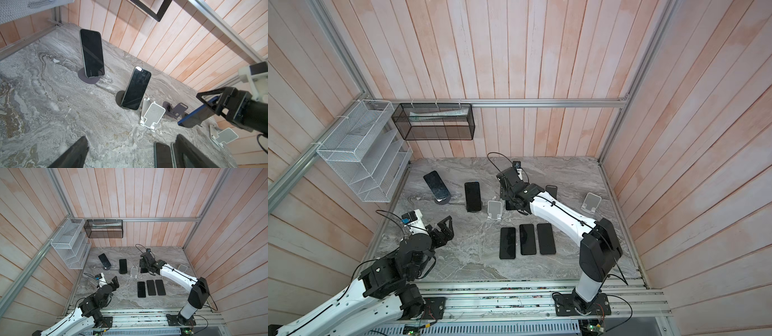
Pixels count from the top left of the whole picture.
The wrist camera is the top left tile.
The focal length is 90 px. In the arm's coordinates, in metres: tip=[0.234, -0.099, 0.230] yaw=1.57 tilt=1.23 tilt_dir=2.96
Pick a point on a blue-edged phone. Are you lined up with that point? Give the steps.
Blue-edged phone: pixel (194, 118)
Going straight down, the gripper lands at: (92, 163)
Gap right in the image ≈ 0.264 m
Gap up in the image ≈ 0.100 m
Image right, in the arm's axes = (cos(yaw), sin(yaw)) = (cos(1.57), sin(1.57)) = (0.001, 1.000)
Image up, in the arm's axes = (-sin(yaw), cos(yaw)) = (-1.000, 0.001)
Move = gap right * image right + gap up * image up = 0.264 * (0.001, 1.000) + 0.100 * (-1.000, 0.001) = (-0.100, 0.264) m
Goal = tip + move = (0.234, -0.099) + (-0.100, 0.264) = (0.134, 0.165) m
Distance to move = sqrt((-0.100)^2 + 0.264^2) = 0.282 m
Lined up (within 0.02 m)? 0.282 >= 0.02, so no
